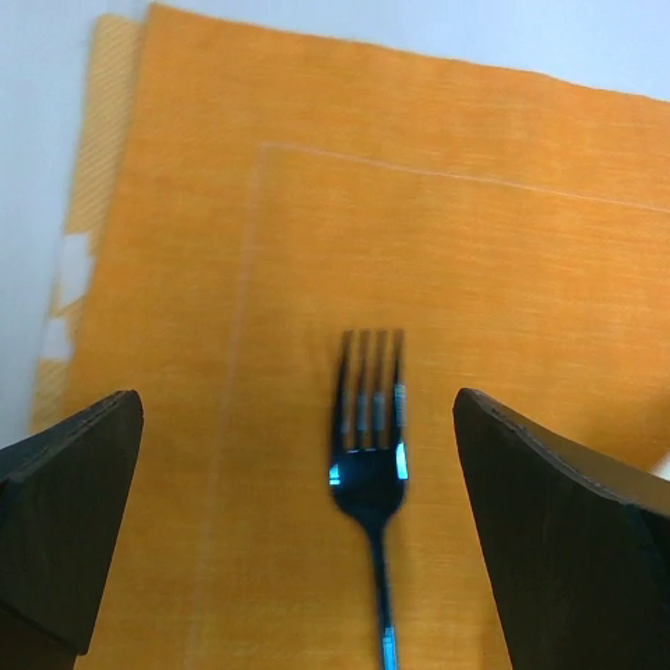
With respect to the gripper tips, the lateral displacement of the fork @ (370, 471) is 2.3 cm to the right.
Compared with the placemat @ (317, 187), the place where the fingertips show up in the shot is lower.
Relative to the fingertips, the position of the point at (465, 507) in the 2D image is lower.
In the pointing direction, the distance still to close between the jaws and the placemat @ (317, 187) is 7.9 cm.
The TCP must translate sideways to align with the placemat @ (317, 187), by 0.7 cm to the right.
